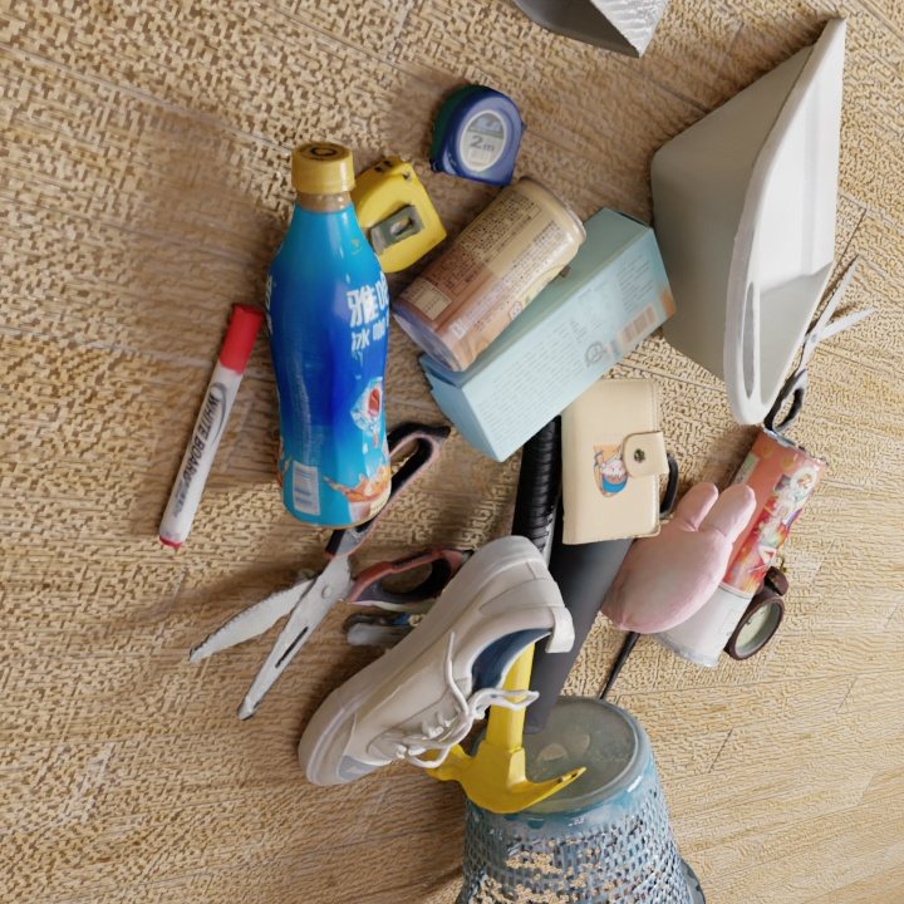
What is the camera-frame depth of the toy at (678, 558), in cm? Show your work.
Edge pixels: (714, 483), (639, 633)
Real span parallel to the image plane ≈ 13.8 cm
Apparent span = sqrt((714 - 639)^2 + (633 - 483)^2) = 168 px
Focal length ≈ 1150 px
Distance from the camera = focal length * real span / apparent span = 1150 * 13.8 / 168 = 94.5 cm
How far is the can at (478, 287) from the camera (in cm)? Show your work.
Edge pixels: (562, 201), (419, 347)
Real span parallel to the image plane ≈ 12.3 cm
Apparent span = sqrt((562 - 419)^2 + (347 - 201)^2) = 204 px
Distance from the camera = focal length * real span / apparent span = 1150 * 12.3 / 204 = 69.3 cm
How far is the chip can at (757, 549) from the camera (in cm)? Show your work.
Edge pixels: (795, 444), (680, 657)
Real span parallel to the image plane ≈ 21.9 cm
Apparent span = sqrt((795 - 680)^2 + (657 - 444)^2) = 242 px
Distance from the camera = focal length * real span / apparent span = 1150 * 21.9 / 242 = 104.1 cm
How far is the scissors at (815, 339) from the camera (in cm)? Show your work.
Edge pixels: (858, 257), (764, 430)
Real span parallel to the image plane ≈ 17.1 cm
Apparent span = sqrt((858 - 764)^2 + (430 - 257)^2) = 197 px
Distance from the camera = focal length * real span / apparent span = 1150 * 17.1 / 197 = 99.8 cm
